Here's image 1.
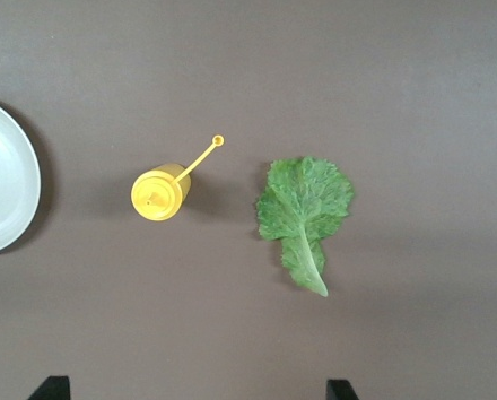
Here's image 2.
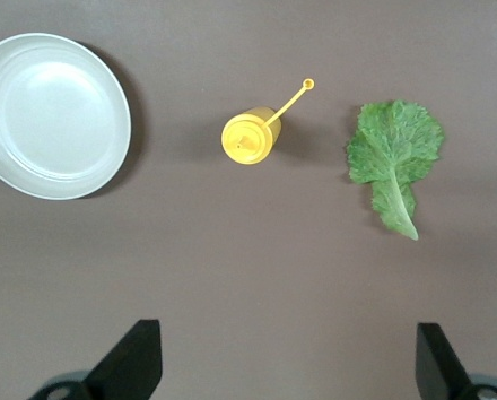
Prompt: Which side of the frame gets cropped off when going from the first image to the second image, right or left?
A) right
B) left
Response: A

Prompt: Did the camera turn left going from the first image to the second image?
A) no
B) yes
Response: B

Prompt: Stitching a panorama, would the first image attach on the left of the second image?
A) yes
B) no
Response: B

